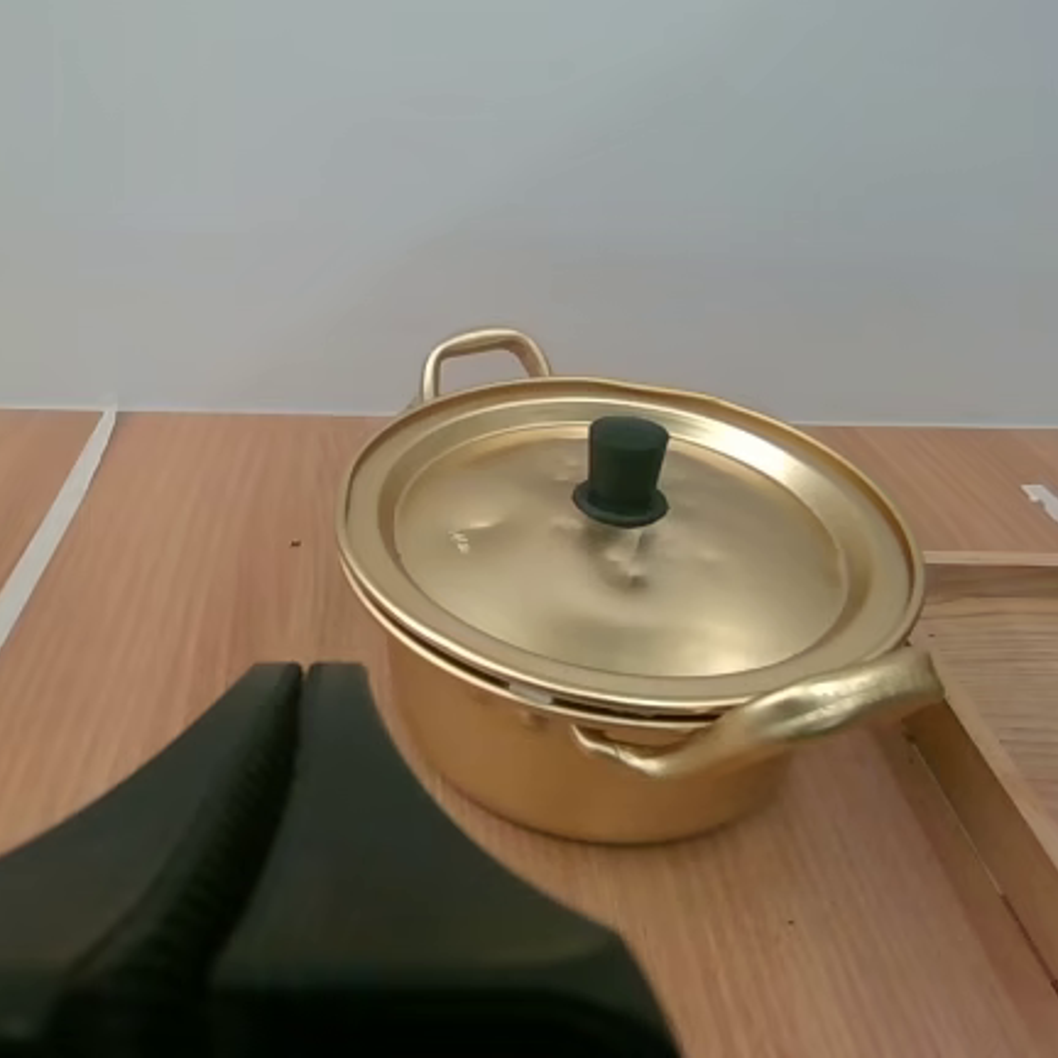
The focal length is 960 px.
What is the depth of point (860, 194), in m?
0.434
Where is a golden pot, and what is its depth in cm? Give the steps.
Pixel: (640, 591)
Edge pixels: (338, 517), (914, 709)
Size in pixels = √((914 − 338)² + (709 − 517)²) = 607 px
Real size ≈ 15.7 cm
Depth = focal length × real size ÷ size in pixels = 960 × 15.7 ÷ 607 = 24.8 cm
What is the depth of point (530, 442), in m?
0.327
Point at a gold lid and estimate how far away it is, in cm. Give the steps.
Pixel: (780, 574)
Edge pixels: (358, 459), (903, 636)
Size in pixels = √((903 − 358)² + (636 − 459)²) = 573 px
Real size ≈ 16.5 cm
Depth = focal length × real size ÷ size in pixels = 960 × 16.5 ÷ 573 = 27.6 cm
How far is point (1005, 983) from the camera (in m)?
0.236
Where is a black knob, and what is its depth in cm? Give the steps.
Pixel: (628, 446)
Edge pixels: (620, 525), (623, 417)
Size in pixels = √((623 − 620)² + (525 − 417)²) = 108 px
Real size ≈ 3.1 cm
Depth = focal length × real size ÷ size in pixels = 960 × 3.1 ÷ 108 = 27.6 cm
